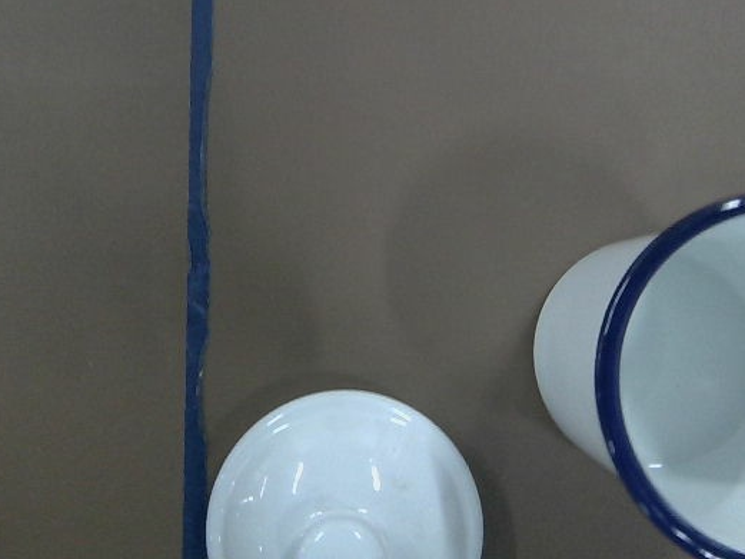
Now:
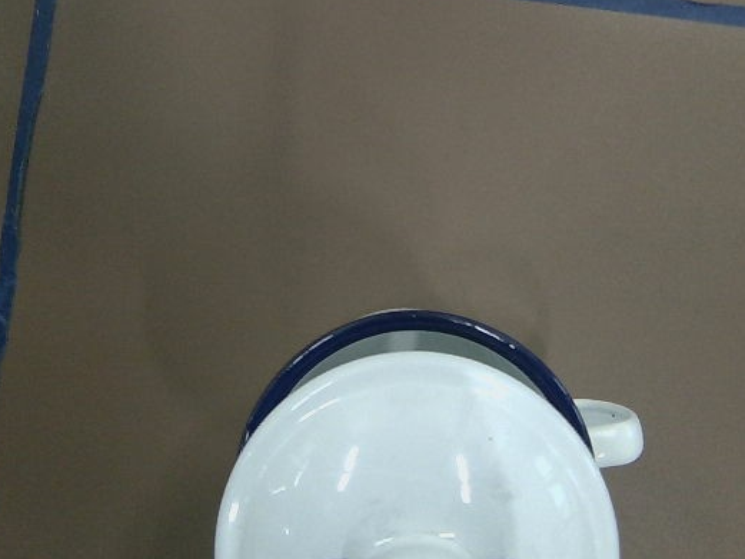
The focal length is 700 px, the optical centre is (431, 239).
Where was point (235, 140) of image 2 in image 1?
[419, 93]
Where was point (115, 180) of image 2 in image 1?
[301, 150]
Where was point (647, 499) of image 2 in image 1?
out of view
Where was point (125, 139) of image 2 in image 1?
[305, 107]
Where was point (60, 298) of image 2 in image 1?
[260, 279]
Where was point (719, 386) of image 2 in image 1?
out of view
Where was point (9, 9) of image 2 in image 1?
out of view
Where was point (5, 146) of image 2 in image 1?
[180, 130]
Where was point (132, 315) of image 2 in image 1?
[338, 286]
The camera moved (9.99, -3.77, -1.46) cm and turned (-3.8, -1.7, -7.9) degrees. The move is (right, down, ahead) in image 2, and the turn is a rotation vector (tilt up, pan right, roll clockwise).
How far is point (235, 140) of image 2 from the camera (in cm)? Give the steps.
Same point in image 1: (419, 93)
Lens distortion: small
With the camera's turn undone = (419, 93) rotated by (3.8, 1.7, 7.9) degrees = (463, 45)
Shift in x = 463 - 235 = 228 px
Pixels from centre = 463 - 431 = 32 px
Depth = (focal length * move right - pixels from centre * move ahead) / shift = (700 * 9.99 - 32 * (-1.46)) / 228 = (6993 - (-46.72)) / 228 = 7039.72 / 228 = 30.9 cm
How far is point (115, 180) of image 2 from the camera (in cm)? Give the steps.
Same point in image 1: (301, 150)
Lens distortion: small
With the camera's turn undone = (301, 150) rotated by (3.8, 1.7, 7.9) degrees = (338, 87)
Shift in x = 338 - 115 = 223 px
Pixels from centre = 338 - 431 = -93 px
Depth = (focal length * move right - pixels from centre * move ahead) / shift = (700 * 9.99 - (-93) * (-1.46)) / 223 = (6993 - 135.78) / 223 = 6857.22 / 223 = 30.7 cm
